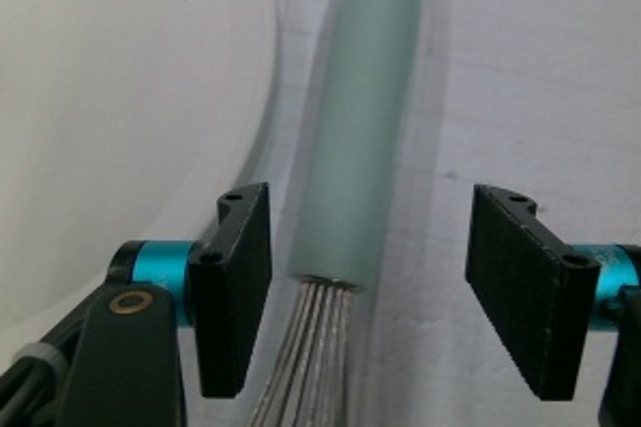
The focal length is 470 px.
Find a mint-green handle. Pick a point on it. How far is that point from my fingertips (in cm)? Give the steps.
Where the fingertips would meet: at (365, 228), depth ≈ 11.4 cm
Mint-green handle: at (337, 254), depth ≈ 11.4 cm
Ahead = object depth − fingertip depth = 11.4 − 11.4 = 0.0 cm
Right of the fingertips ≈ -0.7 cm
Down from the fingertips ≈ 0.6 cm
Distance = √(ahead² + right² + down²) = √(0.0² + (-0.7)² + 0.6²) = 0.9 cm
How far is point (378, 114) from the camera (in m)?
0.126
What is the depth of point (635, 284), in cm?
7.1
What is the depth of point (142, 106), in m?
0.133
